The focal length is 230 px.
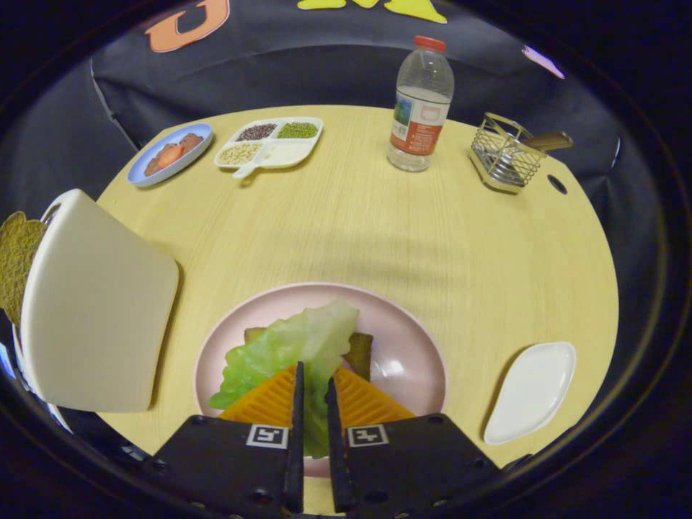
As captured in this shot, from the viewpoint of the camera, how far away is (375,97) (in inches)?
17.80

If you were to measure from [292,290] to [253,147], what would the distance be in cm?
27.4

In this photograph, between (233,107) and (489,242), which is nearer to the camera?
(489,242)

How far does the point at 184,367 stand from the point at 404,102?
39.5 cm

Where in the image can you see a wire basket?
(505,154)

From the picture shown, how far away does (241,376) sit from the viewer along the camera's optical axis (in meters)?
0.13

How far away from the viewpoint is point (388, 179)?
28.6cm

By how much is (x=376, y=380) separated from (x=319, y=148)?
352 mm

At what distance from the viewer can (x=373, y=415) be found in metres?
0.08

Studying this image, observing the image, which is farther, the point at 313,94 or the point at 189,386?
the point at 313,94

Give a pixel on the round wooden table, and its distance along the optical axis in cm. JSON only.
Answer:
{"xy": [357, 223], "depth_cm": 24.9}

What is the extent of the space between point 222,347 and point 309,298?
0.09 meters

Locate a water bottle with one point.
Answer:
(421,104)

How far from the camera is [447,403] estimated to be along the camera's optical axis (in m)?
0.15

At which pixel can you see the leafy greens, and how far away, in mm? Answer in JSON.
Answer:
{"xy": [293, 346], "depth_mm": 145}

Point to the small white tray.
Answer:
(530, 393)

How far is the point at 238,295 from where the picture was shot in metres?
0.20

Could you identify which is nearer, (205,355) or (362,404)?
(362,404)

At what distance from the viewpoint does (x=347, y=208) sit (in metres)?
0.26

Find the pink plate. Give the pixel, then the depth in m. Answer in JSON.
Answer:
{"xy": [408, 339], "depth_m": 0.171}

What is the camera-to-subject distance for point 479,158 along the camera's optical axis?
0.28 m

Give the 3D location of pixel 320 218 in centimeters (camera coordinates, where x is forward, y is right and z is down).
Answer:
(25.1, -2.8, -5.1)

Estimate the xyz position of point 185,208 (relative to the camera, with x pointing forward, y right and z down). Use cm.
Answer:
(26.3, -22.3, -8.5)
